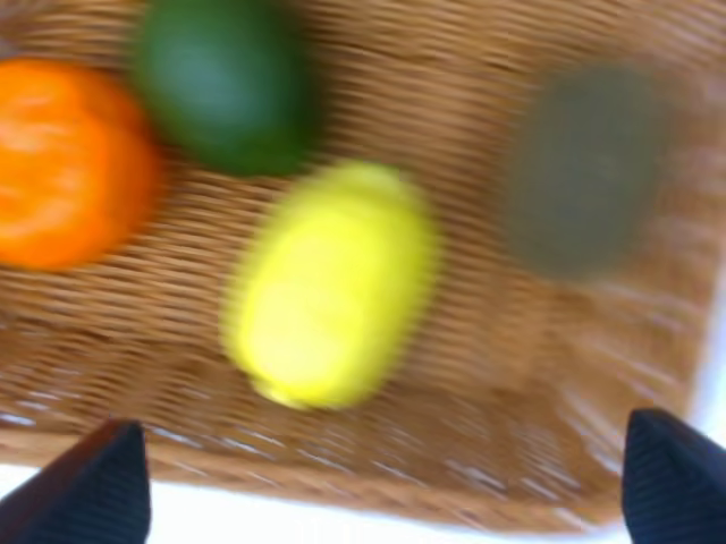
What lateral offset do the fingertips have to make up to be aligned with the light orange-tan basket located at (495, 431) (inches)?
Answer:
1.8 in right.
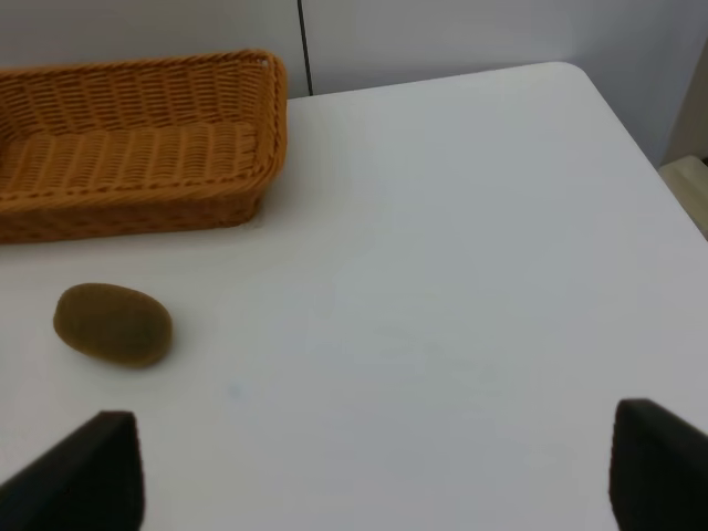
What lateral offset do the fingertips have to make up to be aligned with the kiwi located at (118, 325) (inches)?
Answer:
6.0 in left.
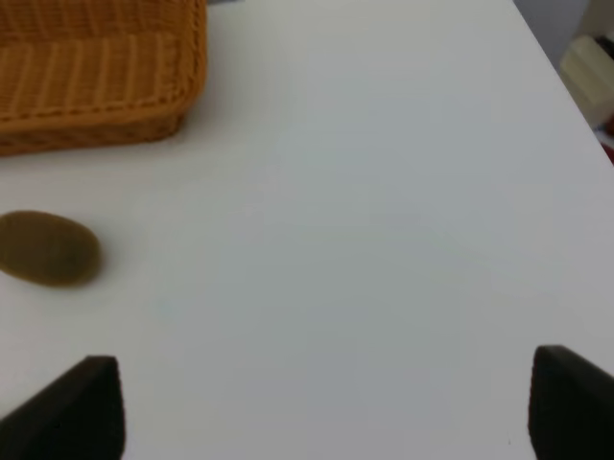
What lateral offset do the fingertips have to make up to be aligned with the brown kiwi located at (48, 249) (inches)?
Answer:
6.8 in left.
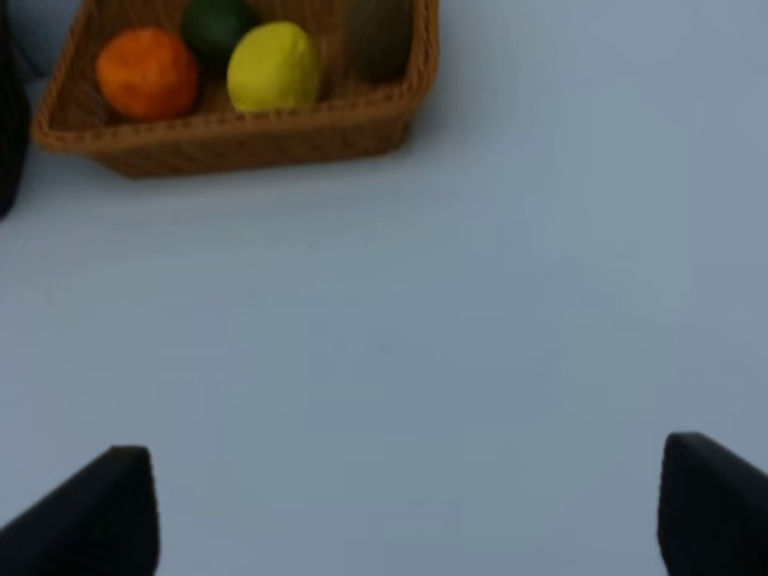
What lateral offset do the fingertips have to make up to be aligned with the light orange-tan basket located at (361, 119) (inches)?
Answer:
0.6 in left.
